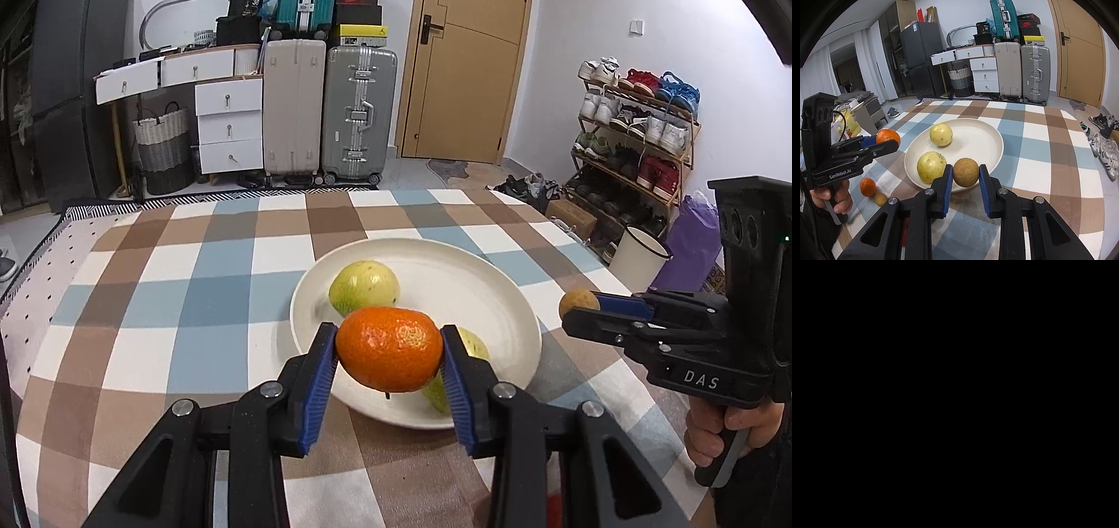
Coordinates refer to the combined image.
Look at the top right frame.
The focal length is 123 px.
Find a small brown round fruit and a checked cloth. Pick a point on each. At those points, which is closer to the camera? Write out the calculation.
Small brown round fruit: pixel (966, 172), depth ≈ 11.9 cm
Checked cloth: pixel (1039, 152), depth ≈ 25.3 cm
Compare the depths: 11.9 < 25.3
Closer: small brown round fruit
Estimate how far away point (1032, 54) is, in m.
1.133
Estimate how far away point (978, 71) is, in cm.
172.0
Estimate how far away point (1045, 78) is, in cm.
125.3
